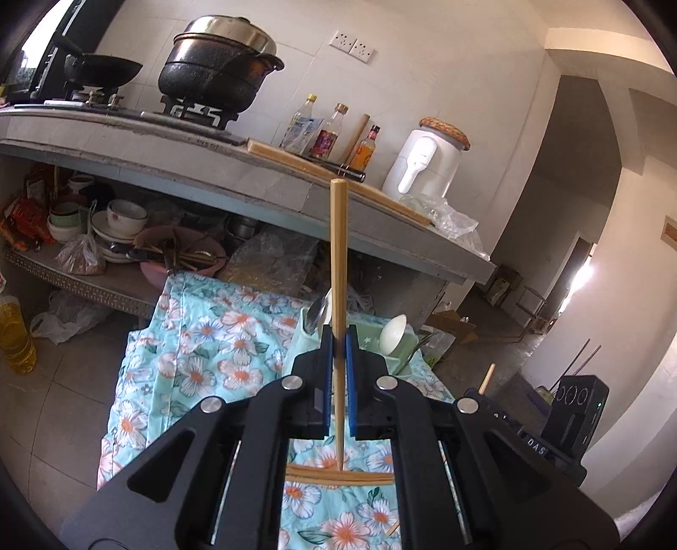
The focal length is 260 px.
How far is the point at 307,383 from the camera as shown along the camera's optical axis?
3.16 inches

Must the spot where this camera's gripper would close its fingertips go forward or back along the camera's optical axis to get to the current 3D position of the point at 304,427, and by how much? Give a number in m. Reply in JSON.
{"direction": "back", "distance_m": 0.066}

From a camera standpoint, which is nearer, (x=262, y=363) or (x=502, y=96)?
(x=262, y=363)

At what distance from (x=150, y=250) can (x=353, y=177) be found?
0.57 metres

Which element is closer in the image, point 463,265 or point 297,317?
point 297,317

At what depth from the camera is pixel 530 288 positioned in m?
3.19

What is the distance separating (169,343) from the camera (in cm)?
32.8

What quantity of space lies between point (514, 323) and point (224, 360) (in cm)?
453.3

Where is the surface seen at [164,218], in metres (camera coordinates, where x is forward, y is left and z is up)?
(0.682, 0.558, 0.163)

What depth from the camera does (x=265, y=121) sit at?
2.675ft

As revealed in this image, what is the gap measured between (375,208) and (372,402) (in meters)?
0.45

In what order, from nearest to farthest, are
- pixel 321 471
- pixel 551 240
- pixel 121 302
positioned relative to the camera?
pixel 321 471
pixel 121 302
pixel 551 240

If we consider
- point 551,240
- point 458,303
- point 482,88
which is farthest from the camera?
point 551,240

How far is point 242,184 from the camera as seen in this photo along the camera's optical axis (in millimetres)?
393

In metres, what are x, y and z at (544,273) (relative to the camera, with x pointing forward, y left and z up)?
(3.418, -3.491, -0.067)

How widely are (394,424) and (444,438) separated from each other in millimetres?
18

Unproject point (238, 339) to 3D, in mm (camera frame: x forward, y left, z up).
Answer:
(390, 164, -115)

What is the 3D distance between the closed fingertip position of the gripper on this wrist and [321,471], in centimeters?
25.3

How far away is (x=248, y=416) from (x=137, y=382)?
31.7 cm

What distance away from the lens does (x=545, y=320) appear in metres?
3.46

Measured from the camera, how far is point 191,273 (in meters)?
0.52

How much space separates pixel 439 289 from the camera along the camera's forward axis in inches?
28.79

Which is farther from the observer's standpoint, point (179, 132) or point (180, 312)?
point (180, 312)

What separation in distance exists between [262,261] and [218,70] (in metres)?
0.49

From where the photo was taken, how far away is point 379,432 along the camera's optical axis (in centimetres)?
6.5

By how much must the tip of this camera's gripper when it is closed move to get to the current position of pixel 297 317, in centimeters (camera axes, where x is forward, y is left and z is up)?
(41.8, 9.1, -6.9)

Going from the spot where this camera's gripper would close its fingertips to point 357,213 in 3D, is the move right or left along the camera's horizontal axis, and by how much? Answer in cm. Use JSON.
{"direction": "right", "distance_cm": 3.4}
